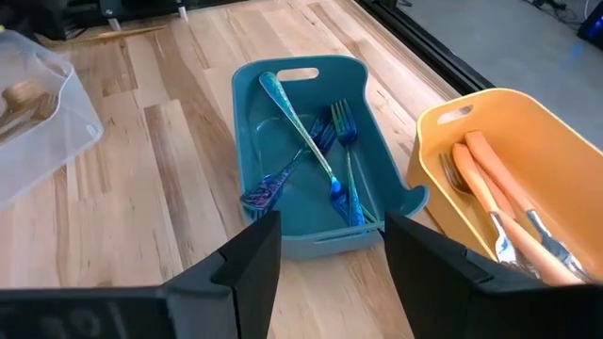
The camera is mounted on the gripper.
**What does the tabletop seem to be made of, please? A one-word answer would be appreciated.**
Wood

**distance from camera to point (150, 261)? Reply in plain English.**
Roughly 27.1 centimetres from the viewpoint.

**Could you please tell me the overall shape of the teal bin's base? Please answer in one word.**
Rectangular

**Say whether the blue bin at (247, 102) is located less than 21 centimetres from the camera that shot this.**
nope

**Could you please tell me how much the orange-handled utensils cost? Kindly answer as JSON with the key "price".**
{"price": "cannot be determined from the photo"}

